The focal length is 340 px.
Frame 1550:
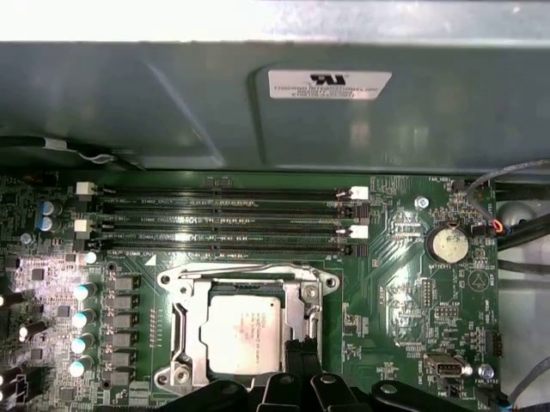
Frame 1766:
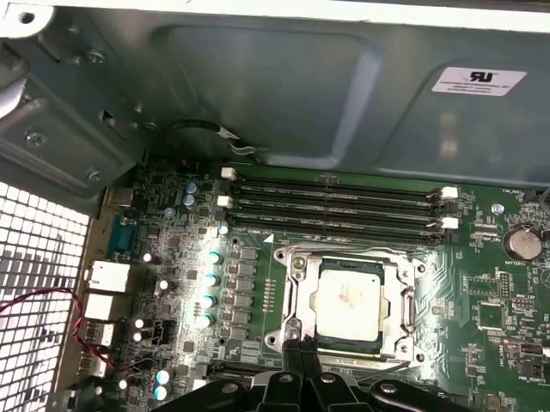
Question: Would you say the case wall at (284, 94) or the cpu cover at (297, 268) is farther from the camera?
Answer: The cpu cover

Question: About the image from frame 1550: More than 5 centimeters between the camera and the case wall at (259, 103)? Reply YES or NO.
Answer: YES

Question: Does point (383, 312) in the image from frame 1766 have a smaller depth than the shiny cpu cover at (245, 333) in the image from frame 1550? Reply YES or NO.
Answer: NO

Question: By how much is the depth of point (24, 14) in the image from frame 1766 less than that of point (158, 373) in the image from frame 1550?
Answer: 8.2 centimeters

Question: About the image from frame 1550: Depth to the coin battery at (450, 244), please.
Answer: 18.8 centimeters

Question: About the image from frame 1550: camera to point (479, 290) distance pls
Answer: 19.3 centimeters

